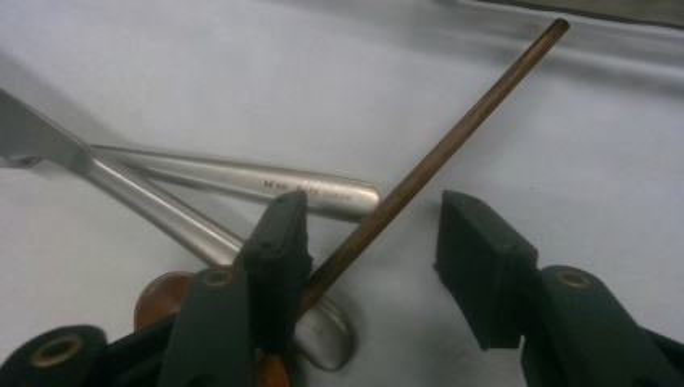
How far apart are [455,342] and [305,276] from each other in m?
0.052

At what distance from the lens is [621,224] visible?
10.2 centimetres

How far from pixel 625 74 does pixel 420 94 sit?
63mm

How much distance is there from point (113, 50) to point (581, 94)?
172 mm

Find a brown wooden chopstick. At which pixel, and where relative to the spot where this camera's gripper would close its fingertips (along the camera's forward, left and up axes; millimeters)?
(420,171), offset (-1, -16, 14)

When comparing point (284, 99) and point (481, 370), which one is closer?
point (481, 370)

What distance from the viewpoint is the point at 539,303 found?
0.205 feet

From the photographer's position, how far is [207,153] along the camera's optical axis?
12.7 centimetres

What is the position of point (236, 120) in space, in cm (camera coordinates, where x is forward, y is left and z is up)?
(12.7, 3.8, 2.7)

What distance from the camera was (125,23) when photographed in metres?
0.142

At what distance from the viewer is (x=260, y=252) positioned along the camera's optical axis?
0.067 metres

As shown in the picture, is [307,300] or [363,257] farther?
[363,257]

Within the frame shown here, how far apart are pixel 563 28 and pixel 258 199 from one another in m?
0.114

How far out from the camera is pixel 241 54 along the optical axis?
0.430 feet

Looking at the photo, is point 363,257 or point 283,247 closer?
point 283,247

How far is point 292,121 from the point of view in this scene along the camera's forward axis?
0.406ft

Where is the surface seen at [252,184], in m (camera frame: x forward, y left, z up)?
(0.119, 0.030, 0.003)

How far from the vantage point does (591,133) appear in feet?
0.353
